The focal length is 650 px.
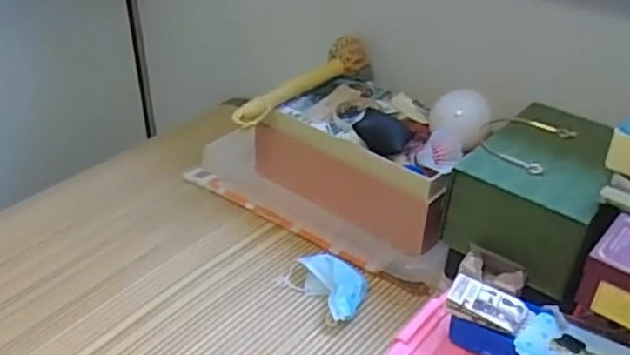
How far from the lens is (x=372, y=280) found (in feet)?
3.270

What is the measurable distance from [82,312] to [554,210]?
67.2 cm

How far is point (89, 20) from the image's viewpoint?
1581 mm

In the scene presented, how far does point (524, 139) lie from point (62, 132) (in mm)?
1143

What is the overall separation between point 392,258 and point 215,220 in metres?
0.312

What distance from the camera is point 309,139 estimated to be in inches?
42.24

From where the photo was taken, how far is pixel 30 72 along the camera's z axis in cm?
152.4

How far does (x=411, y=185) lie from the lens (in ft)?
3.120

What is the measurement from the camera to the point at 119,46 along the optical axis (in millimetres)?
1642

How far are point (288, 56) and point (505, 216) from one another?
770 mm

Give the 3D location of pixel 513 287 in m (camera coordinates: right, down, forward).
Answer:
(0.258, 0.143, 0.840)

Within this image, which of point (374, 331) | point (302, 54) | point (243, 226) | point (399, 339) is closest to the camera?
point (399, 339)

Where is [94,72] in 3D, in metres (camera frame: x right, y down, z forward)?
(-0.552, -0.262, 1.619)

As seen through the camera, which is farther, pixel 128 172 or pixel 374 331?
pixel 128 172

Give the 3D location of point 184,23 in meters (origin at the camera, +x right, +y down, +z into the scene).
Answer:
(-0.309, -0.364, 1.525)

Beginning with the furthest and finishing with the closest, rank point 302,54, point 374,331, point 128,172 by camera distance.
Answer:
point 302,54, point 128,172, point 374,331

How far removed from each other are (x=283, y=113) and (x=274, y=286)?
293mm

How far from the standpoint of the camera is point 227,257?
1035 mm

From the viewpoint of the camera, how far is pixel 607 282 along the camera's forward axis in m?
0.646

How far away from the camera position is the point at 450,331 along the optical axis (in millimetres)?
718

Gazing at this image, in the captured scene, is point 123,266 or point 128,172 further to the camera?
point 128,172

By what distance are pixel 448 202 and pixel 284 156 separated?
0.328 meters

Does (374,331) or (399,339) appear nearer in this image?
(399,339)
